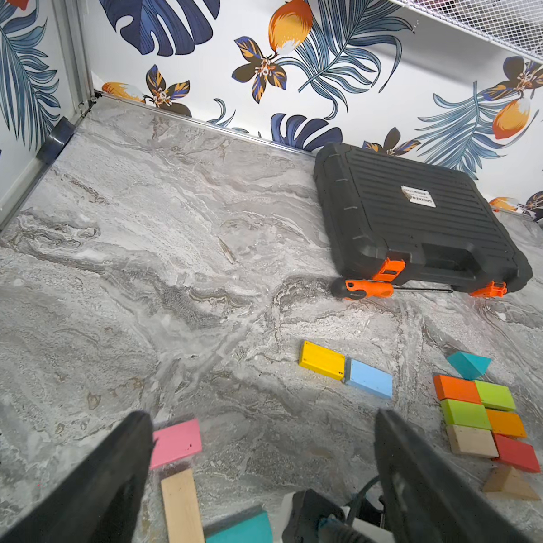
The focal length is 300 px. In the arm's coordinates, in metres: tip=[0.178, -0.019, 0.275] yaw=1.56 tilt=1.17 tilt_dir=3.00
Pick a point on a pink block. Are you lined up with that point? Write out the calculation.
Pink block: at (178, 440)
Where the gripper would land if lowered vertically: (186, 490)
Error right in the image: about -0.013 m
Error up in the image: about 0.038 m
Image right, in the arm's axes = (cos(yaw), sin(yaw)) = (cos(1.56), sin(1.56)) = (0.011, 1.000)
Image up, in the arm's axes = (-sin(yaw), cos(yaw)) = (-1.000, 0.011)
Move = error right * image right + error up * image up = -0.013 * (0.011, 1.000) + 0.038 * (-1.000, 0.011) = (-0.038, -0.013) m
Goal = tip + move = (0.178, -0.019) + (-0.038, -0.013) = (0.140, -0.032) m
Length of the move = sqrt((-0.038)^2 + (-0.013)^2) = 0.040 m
Lined up (within 0.02 m)? 0.040 >= 0.02, so no
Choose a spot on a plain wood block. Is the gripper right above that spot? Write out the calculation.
Plain wood block: at (178, 487)
Where the gripper would land if lowered vertically: (186, 490)
Error right in the image: about -0.007 m
Error up in the image: about 0.002 m
Image right, in the arm's axes = (cos(yaw), sin(yaw)) = (cos(1.56), sin(1.56)) = (0.011, 1.000)
Image up, in the arm's axes = (-sin(yaw), cos(yaw)) = (-1.000, 0.011)
Move = error right * image right + error up * image up = -0.007 * (0.011, 1.000) + 0.002 * (-1.000, 0.011) = (-0.002, -0.007) m
Goal = tip + move = (0.178, -0.019) + (-0.002, -0.007) = (0.176, -0.026) m
Length of the move = sqrt((-0.002)^2 + (-0.007)^2) = 0.007 m
Lined up (within 0.02 m)? 0.007 < 0.02, so yes
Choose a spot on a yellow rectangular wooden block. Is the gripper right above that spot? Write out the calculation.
Yellow rectangular wooden block: at (321, 359)
Where the gripper would land if lowered vertically: (186, 490)
Error right in the image: about 0.154 m
Error up in the image: about 0.133 m
Image right, in the arm's axes = (cos(yaw), sin(yaw)) = (cos(1.56), sin(1.56)) = (0.011, 1.000)
Image up, in the arm's axes = (-sin(yaw), cos(yaw)) = (-1.000, 0.011)
Move = error right * image right + error up * image up = 0.154 * (0.011, 1.000) + 0.133 * (-1.000, 0.011) = (-0.131, 0.155) m
Goal = tip + move = (0.178, -0.019) + (-0.131, 0.155) = (0.047, 0.136) m
Length of the move = sqrt((-0.131)^2 + 0.155^2) = 0.203 m
Lined up (within 0.02 m)? 0.203 >= 0.02, so no
